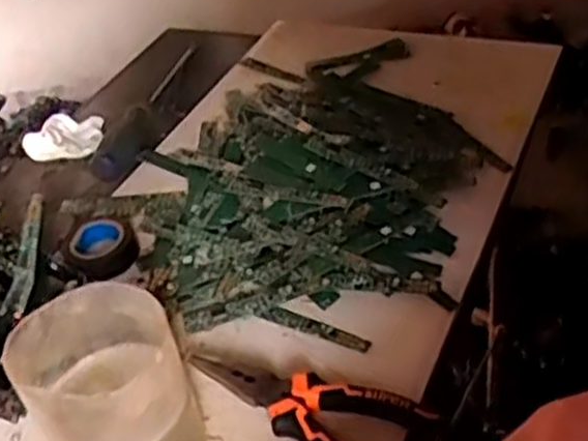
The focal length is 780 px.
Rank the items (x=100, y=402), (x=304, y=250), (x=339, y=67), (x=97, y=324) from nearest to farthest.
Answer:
1. (x=100, y=402)
2. (x=97, y=324)
3. (x=304, y=250)
4. (x=339, y=67)

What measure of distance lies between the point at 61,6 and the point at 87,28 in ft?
0.186

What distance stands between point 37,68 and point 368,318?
3.399ft

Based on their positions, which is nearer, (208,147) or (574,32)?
(208,147)

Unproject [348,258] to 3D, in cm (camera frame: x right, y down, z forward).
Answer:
(3.6, 2.5, 51.5)

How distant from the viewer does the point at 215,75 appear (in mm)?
896

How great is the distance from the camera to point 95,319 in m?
0.406

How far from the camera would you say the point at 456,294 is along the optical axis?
19.67 inches

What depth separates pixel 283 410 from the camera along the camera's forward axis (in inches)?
16.94

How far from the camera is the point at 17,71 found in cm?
134.4

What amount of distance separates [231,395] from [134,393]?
0.369 feet

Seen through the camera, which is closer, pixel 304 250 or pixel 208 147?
pixel 304 250

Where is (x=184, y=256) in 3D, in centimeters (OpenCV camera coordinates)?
(-7.6, 2.5, 54.9)

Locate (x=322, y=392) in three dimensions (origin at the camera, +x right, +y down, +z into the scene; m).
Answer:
(0.016, 0.096, 0.436)

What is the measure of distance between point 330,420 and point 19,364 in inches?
6.62

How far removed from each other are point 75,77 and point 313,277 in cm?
97.5

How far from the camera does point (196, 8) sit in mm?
1429

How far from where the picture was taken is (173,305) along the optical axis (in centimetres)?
51.7

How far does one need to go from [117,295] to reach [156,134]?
316 millimetres

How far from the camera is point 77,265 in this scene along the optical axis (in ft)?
1.778

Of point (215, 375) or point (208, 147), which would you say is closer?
point (215, 375)

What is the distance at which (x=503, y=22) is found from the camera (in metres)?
1.319

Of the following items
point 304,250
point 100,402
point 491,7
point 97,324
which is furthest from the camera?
point 491,7
